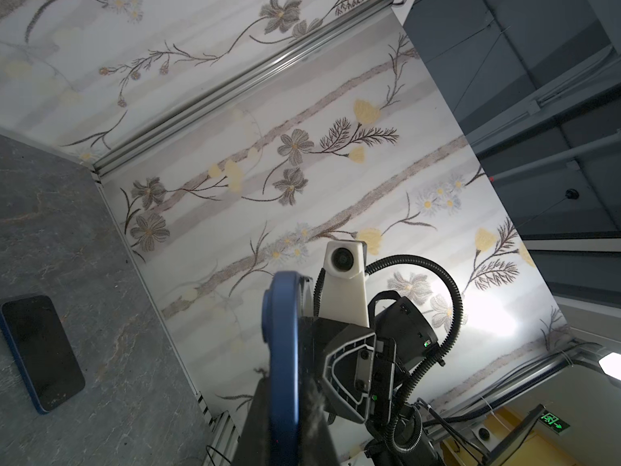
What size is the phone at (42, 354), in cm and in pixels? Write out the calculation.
Actual size: about 14.4 cm
Edge pixels: (19, 299), (63, 402)
Size in pixels = sqrt((63 - 19)^2 + (402 - 299)^2) = 112 px
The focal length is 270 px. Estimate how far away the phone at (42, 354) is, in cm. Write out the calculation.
Depth = focal length * actual size / size in pixels = 270 * 14.4 / 112 = 34.7 cm
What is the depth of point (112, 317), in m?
0.53
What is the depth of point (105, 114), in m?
0.64
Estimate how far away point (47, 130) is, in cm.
59.3
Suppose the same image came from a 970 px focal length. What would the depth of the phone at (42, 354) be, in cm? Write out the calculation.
Depth = focal length * actual size / size in pixels = 970 * 14.4 / 112 = 124.7 cm
